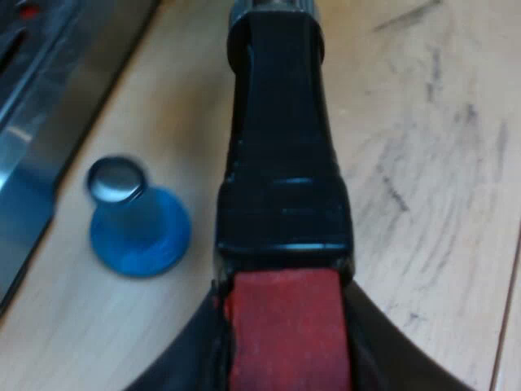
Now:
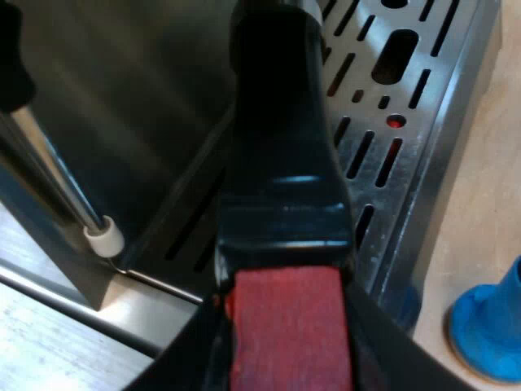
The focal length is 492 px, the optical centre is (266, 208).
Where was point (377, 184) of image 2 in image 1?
out of view
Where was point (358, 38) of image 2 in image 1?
out of view
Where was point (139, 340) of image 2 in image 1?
out of view
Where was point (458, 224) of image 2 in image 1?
[132, 122]
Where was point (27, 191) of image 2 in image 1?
out of view
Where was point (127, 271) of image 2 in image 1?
out of view
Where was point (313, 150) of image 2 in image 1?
moved
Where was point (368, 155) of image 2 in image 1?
out of view
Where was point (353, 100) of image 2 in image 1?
out of view
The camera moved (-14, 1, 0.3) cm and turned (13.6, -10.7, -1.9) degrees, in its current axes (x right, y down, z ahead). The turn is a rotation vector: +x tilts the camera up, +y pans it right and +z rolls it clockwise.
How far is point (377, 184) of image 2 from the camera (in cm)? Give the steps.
Match in image 1: out of view, so can't triangulate
Depth ≈ 25.7 cm
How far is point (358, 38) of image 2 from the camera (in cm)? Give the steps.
Match in image 1: out of view, so can't triangulate
Depth ≈ 33.7 cm
